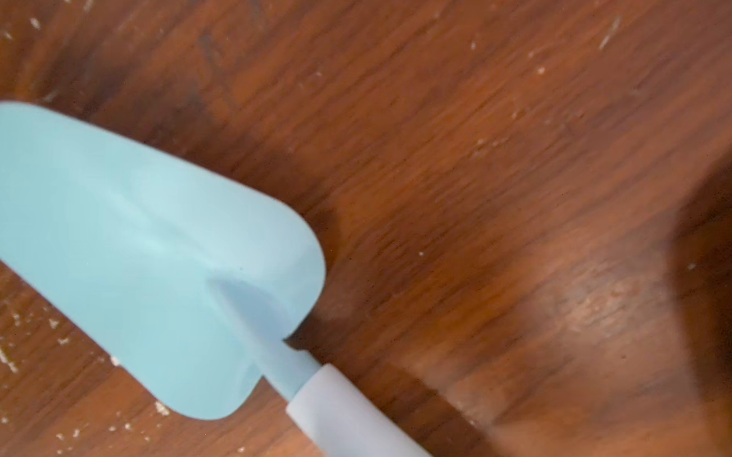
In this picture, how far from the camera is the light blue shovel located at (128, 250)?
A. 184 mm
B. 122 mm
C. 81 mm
B
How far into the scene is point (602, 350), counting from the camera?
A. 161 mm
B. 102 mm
B
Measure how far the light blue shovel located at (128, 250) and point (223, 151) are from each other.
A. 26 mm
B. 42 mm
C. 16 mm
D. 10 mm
B
